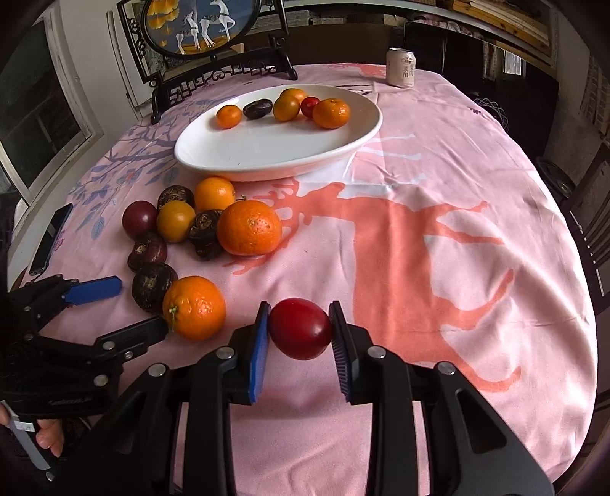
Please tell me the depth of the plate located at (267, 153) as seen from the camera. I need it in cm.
Approximately 24.4 cm.
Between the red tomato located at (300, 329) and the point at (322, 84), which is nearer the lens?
The red tomato located at (300, 329) is closer to the camera.
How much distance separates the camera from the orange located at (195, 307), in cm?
It's roughly 12.0 cm from the lens.
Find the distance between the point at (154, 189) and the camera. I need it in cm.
Roughly 25.3 cm.
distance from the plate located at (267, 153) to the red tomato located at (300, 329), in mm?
The distance is about 206 mm.
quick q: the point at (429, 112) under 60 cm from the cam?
yes
